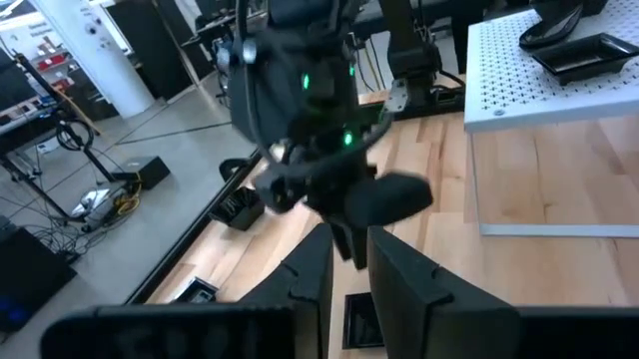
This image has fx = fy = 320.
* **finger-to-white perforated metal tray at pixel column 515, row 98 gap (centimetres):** 28.1
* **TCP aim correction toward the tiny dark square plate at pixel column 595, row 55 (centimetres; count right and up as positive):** 23.8, 6.5
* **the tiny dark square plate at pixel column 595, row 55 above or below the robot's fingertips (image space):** above
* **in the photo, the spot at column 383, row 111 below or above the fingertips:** above
